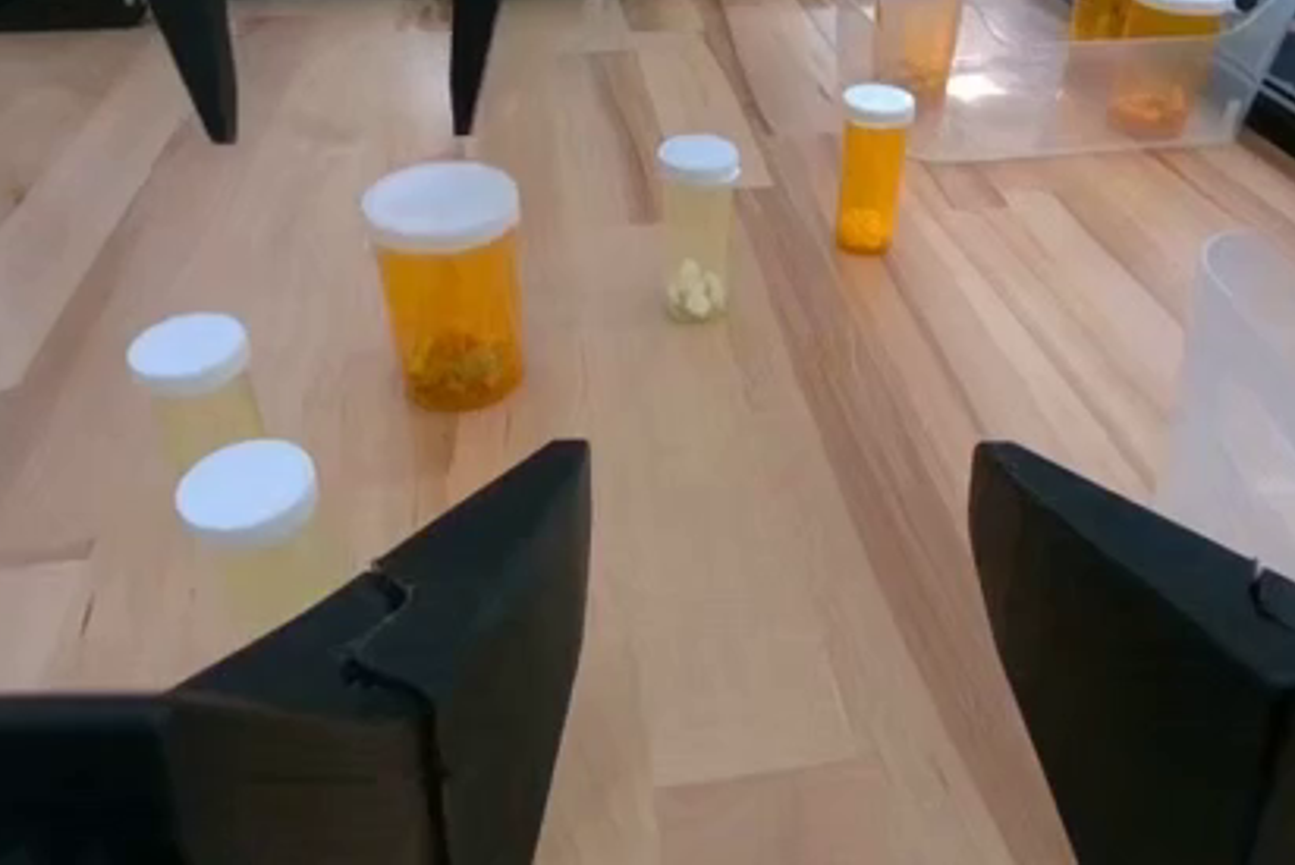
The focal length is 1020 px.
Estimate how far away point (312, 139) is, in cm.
49.2
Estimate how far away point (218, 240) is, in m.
0.412
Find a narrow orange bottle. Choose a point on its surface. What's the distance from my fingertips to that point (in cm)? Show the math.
Where the fingertips would meet: pixel (799, 477), depth ≈ 10.9 cm
Narrow orange bottle: pixel (872, 171), depth ≈ 39.1 cm
Forward = object depth - fingertip depth = 39.1 - 10.9 = 28.2 cm
Right of the fingertips ≈ 5.5 cm
Down from the fingertips ≈ -6.9 cm
Straight-line distance = √(forward² + right² + down²) = √(28.2² + 5.5² + (-6.9)²) = 29.5 cm
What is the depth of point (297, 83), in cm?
54.7
